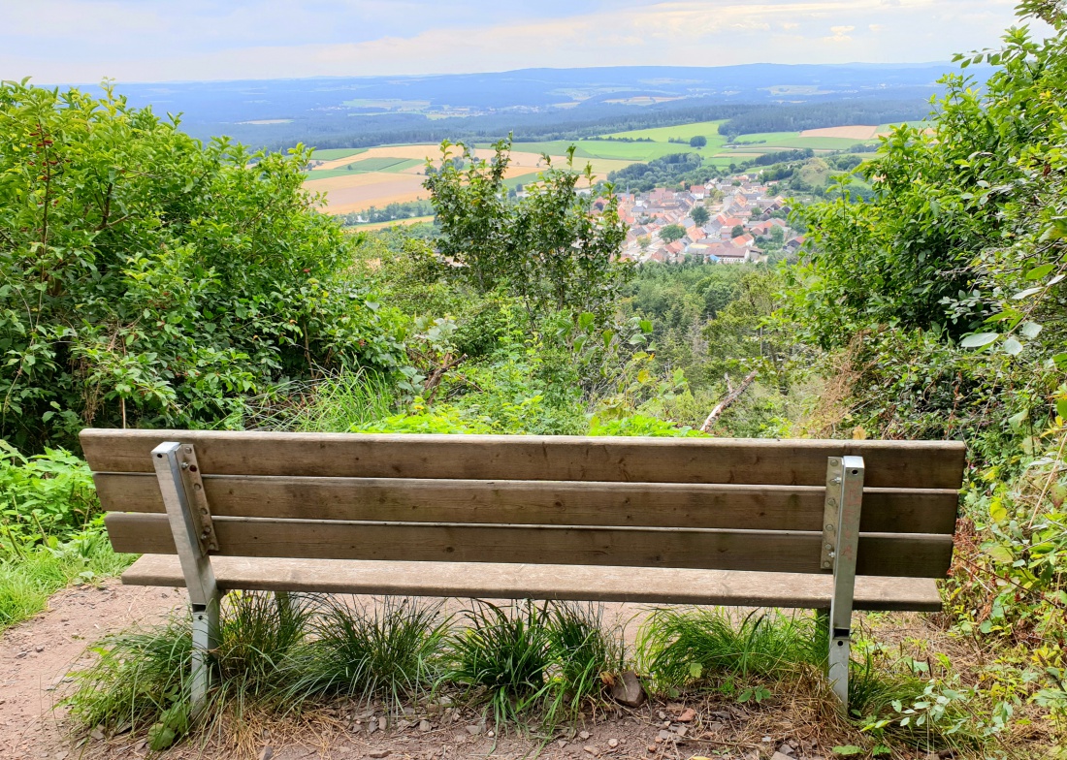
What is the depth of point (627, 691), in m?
2.17
